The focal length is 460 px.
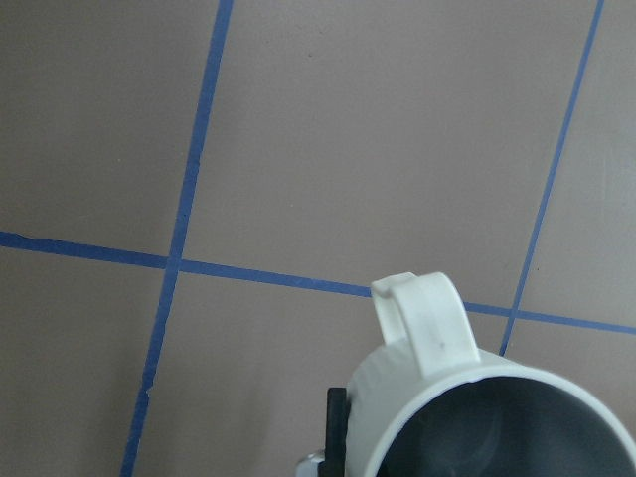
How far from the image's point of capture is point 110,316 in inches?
13.38

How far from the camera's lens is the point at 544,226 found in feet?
1.76

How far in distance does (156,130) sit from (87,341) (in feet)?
0.53

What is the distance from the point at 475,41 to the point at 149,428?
45.3 cm

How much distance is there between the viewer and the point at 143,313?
0.35m

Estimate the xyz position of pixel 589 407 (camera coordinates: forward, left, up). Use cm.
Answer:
(17.1, -10.1, -6.2)

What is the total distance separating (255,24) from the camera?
0.35 m

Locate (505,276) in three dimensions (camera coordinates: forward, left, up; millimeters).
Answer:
(522, -211, -40)

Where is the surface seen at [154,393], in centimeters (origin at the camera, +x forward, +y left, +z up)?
(36.4, 12.9, -12.0)

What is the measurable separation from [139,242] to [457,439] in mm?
255

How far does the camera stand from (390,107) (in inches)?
16.39

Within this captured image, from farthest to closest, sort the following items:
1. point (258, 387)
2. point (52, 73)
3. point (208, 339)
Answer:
point (258, 387) → point (208, 339) → point (52, 73)

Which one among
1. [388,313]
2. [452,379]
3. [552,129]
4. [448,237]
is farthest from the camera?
[552,129]

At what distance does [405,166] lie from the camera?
435mm

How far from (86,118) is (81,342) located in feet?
0.52

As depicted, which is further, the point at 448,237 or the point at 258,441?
the point at 448,237

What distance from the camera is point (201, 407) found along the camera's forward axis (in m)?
0.38

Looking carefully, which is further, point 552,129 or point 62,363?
point 552,129

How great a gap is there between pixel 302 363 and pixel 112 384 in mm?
158

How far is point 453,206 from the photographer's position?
1.543 ft

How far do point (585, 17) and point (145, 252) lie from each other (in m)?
0.52

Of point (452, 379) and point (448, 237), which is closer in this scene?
point (452, 379)

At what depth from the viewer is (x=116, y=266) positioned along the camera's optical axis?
1.103 ft
